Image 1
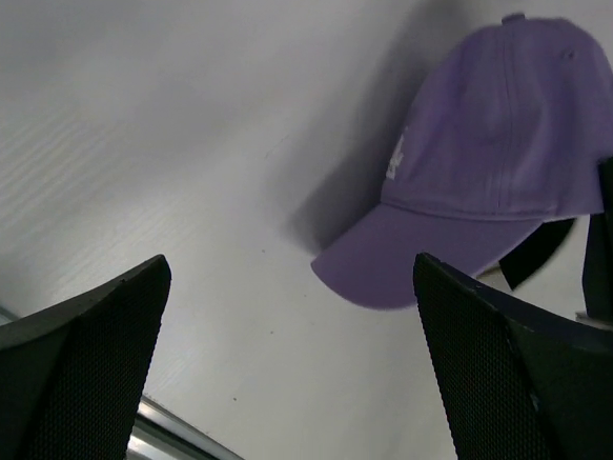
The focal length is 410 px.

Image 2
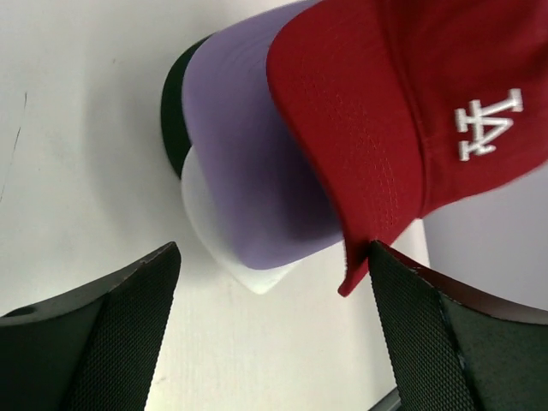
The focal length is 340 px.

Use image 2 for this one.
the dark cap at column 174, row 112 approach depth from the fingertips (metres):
0.16
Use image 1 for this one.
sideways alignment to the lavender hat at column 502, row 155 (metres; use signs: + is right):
0.12
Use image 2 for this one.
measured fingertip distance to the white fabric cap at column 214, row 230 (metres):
0.06
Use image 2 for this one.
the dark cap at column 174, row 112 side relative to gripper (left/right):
left
